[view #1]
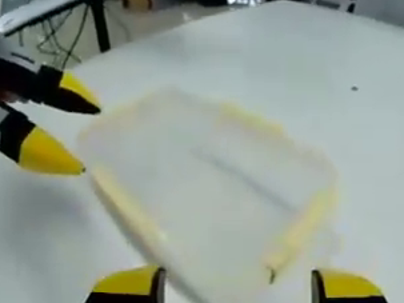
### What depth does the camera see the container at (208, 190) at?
The depth is 24.3 centimeters.

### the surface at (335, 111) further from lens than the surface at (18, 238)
Yes

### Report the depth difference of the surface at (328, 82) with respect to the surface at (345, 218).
18.2 centimeters.

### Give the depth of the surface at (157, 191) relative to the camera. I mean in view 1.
Roughly 24.7 centimeters.

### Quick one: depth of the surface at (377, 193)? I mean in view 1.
Depth: 21.5 centimeters.

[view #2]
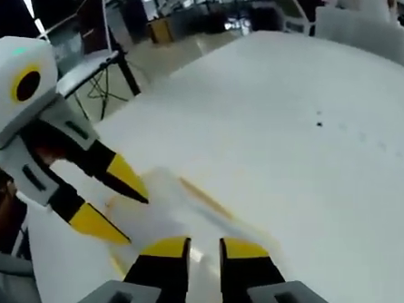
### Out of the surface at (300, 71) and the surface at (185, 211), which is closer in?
The nearer one is the surface at (185, 211).

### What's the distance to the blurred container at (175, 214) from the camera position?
24.8 centimeters.

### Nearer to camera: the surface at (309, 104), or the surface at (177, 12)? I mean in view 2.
The surface at (309, 104) is closer to the camera.

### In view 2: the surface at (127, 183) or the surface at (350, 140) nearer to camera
The surface at (127, 183) is the nearer one.

